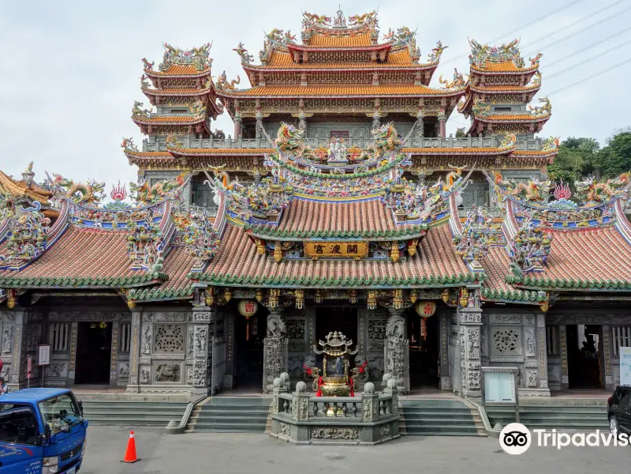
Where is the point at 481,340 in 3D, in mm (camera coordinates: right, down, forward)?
(4667, 2912, 13487)

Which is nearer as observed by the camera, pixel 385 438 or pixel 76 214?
pixel 385 438

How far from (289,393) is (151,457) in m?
3.43

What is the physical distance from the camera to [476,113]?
32109 millimetres

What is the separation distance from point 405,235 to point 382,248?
3.43ft

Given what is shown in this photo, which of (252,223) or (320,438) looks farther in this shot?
(252,223)

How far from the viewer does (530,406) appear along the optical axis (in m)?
12.7

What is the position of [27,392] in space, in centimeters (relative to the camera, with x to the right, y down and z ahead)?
(-495, 266, 835)

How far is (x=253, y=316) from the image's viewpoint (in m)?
17.0

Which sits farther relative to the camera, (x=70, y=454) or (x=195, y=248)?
(x=195, y=248)

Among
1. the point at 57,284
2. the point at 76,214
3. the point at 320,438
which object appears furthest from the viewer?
the point at 76,214

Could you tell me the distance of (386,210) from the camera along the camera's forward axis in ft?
49.7

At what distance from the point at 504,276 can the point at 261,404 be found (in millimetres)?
7657

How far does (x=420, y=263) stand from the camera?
549 inches

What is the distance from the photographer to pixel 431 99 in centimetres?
3181

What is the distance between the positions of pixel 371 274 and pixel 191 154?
20.4 m

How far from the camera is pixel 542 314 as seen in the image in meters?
13.6

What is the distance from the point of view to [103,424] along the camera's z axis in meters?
12.5

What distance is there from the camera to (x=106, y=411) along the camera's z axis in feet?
42.1

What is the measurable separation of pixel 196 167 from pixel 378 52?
14674 millimetres

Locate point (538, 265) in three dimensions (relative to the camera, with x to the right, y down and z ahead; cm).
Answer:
(637, 80, 1370)

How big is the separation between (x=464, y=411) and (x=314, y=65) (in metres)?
26.9

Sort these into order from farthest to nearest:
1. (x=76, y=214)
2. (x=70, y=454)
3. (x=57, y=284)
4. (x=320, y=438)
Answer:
(x=76, y=214)
(x=57, y=284)
(x=320, y=438)
(x=70, y=454)
